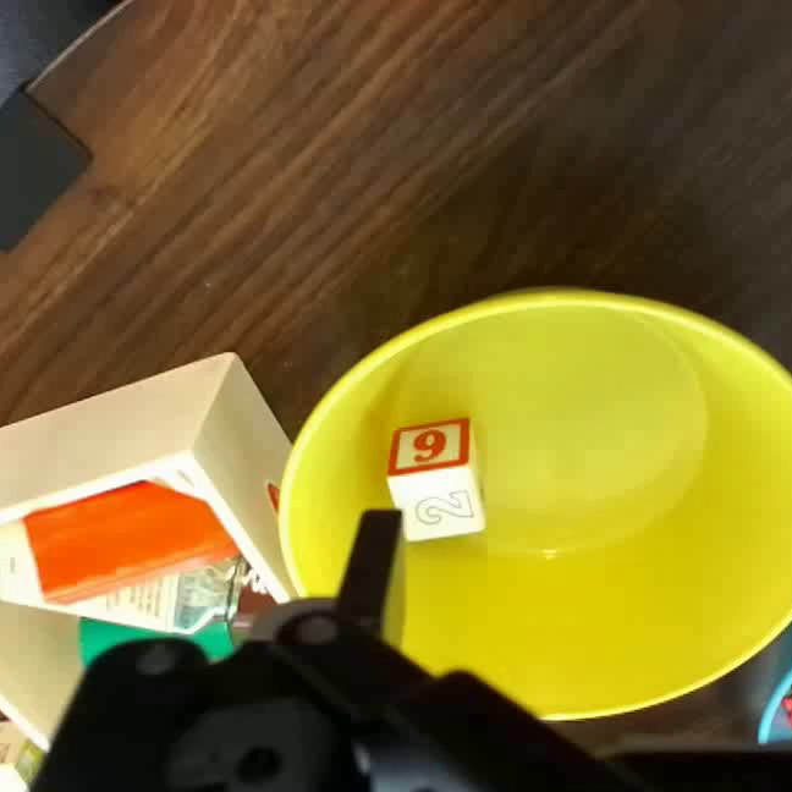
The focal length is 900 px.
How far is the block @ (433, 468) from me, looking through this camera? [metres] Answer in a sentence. The distance between the lens and the block @ (433, 468) is 0.307 metres.
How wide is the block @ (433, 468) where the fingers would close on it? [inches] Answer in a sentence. In reality, the block @ (433, 468) is 1.2 inches wide.
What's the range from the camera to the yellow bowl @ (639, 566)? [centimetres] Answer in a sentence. The depth of the yellow bowl @ (639, 566) is 35.6 centimetres.
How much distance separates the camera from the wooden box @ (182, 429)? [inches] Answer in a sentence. Measured from the camera, the wooden box @ (182, 429) is 11.2 inches away.
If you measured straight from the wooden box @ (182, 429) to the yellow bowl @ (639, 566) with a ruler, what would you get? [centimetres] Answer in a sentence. The distance of the wooden box @ (182, 429) from the yellow bowl @ (639, 566) is about 18.2 centimetres.
